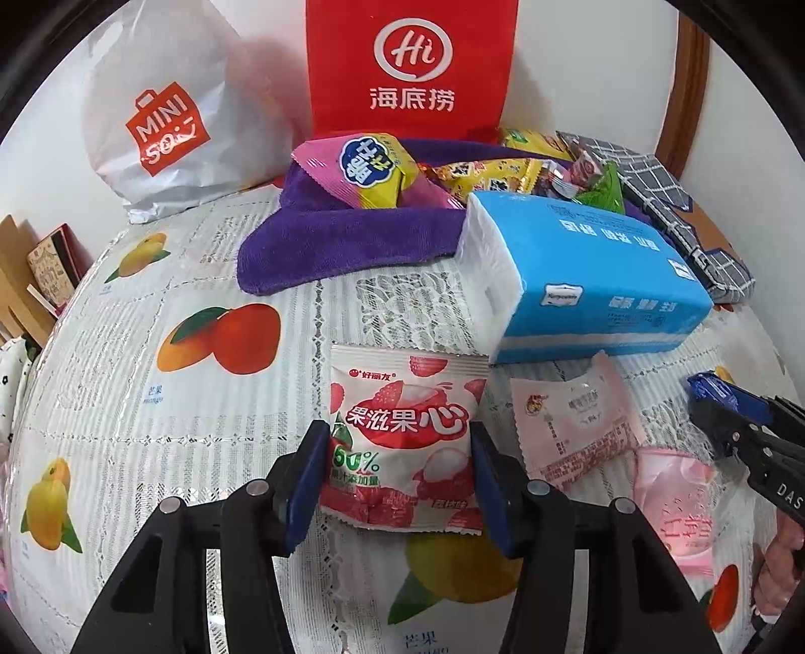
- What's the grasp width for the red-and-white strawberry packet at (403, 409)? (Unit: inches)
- about 2 in
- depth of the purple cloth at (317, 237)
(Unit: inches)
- about 7 in
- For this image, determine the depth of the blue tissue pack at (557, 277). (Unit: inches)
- about 4 in
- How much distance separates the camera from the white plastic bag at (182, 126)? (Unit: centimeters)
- about 20 cm
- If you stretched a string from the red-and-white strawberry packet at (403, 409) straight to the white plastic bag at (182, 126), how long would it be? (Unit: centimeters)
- about 35 cm
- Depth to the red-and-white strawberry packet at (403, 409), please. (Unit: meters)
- about 0.11 m
